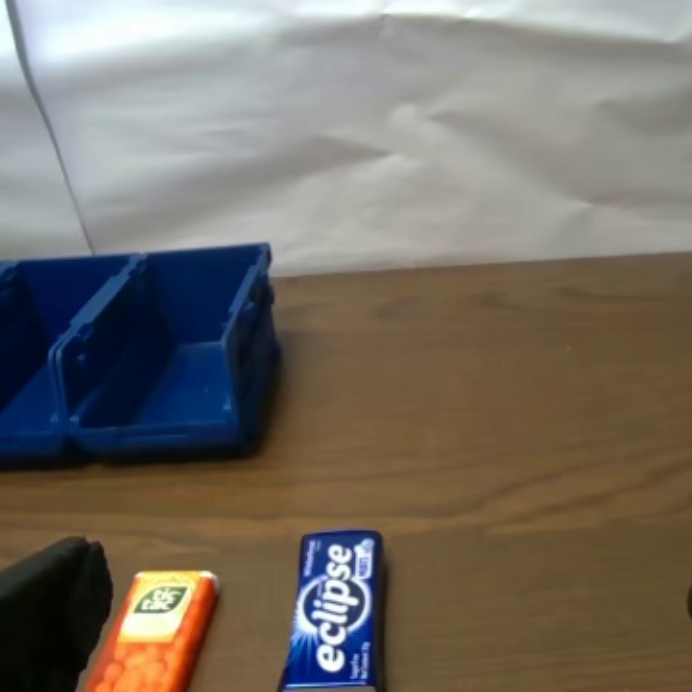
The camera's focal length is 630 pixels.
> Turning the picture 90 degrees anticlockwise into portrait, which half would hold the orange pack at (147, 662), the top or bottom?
bottom
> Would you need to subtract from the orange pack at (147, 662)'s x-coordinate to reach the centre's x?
no
